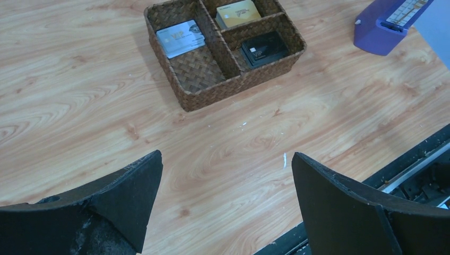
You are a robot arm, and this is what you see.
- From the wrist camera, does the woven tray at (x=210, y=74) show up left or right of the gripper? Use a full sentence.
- Relative to the gripper, the woven tray is on the left.
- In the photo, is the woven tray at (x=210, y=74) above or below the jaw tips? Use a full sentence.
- In the photo, the woven tray at (x=210, y=74) is above the jaw tips.
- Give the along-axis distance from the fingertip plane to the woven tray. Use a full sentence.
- The gripper's remaining advance to be level with the woven tray is 0.308 meters.
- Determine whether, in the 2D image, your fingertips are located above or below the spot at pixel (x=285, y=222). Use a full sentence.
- The fingertips appear above the spot at pixel (x=285, y=222) in the 2D image.
